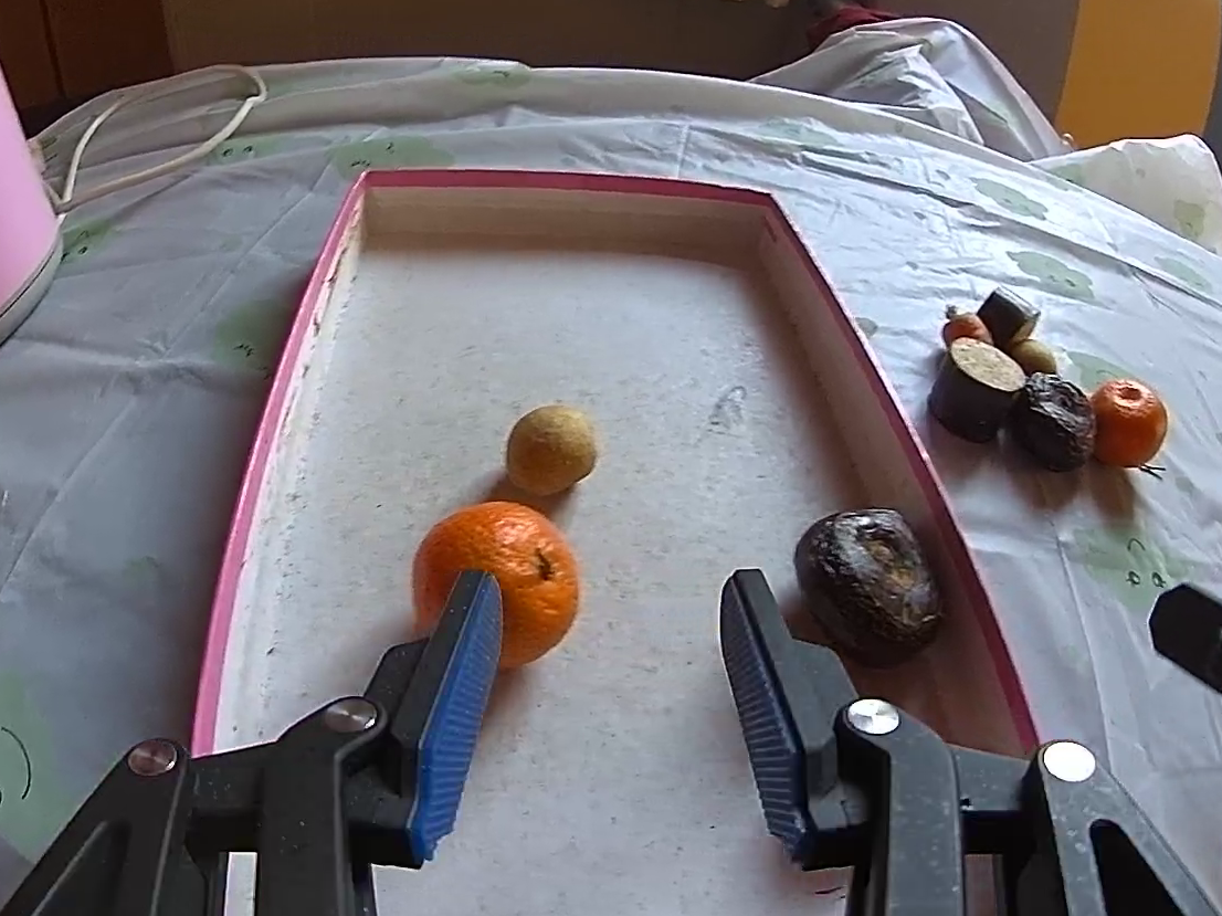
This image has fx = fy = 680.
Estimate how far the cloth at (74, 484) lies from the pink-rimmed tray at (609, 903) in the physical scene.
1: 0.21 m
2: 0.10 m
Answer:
1
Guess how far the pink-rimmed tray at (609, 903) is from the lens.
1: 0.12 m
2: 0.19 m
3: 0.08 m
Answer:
1
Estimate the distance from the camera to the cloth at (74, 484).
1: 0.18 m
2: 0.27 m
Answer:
1
